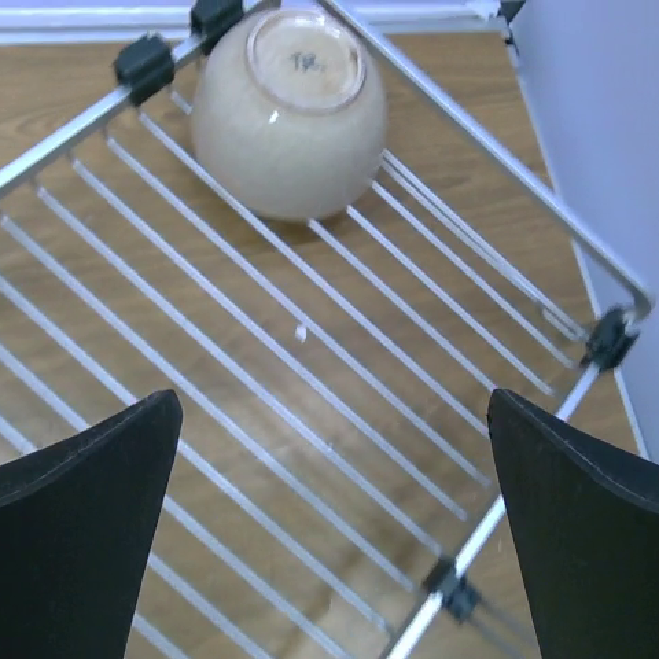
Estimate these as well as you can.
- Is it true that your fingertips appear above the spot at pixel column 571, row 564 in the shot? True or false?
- True.
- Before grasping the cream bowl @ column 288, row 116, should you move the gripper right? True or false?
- False.
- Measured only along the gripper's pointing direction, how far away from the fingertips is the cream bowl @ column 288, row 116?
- Approx. 17.0 centimeters.
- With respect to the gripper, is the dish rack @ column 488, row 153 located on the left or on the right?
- Right.
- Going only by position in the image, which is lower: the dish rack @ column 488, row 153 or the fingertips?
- The fingertips.
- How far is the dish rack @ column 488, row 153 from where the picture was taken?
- Approx. 30.3 centimeters.
